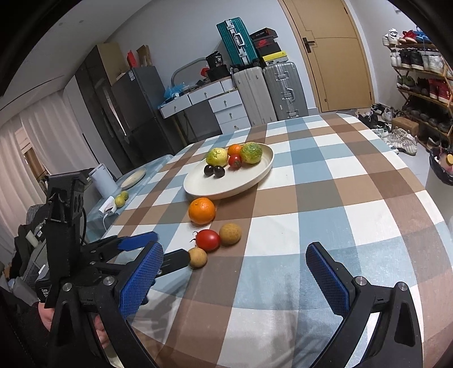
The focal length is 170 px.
Would the red tomato at (206, 239) make it through a 2.3 centimeters-wide passage?
=> no
Estimate how far from the lens the round plate at (208, 187) is. Report lengths in centimeters. Leave out the unit.
=> 37.1
What distance is there between the round plate at (208, 187) and the red tomato at (206, 239) (centimeters)? Leave out the unit.
=> 17.0
